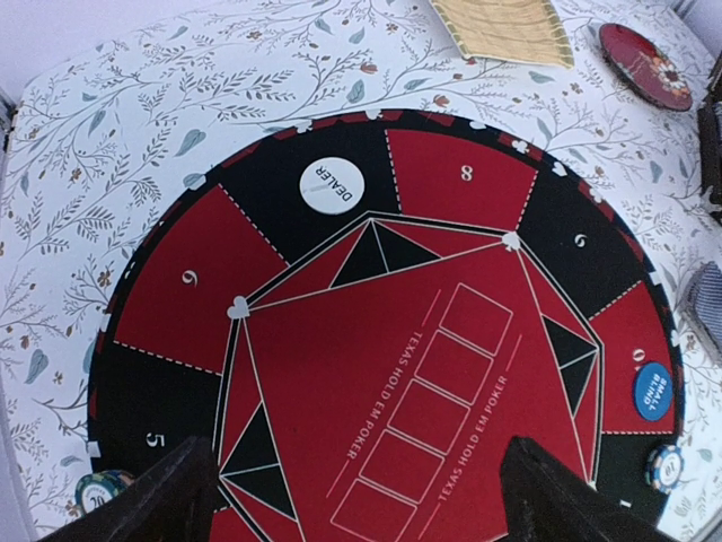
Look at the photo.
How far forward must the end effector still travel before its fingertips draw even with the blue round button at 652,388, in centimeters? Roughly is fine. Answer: 11 cm
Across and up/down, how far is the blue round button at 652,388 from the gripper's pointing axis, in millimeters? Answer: 240 mm right, then 106 mm down
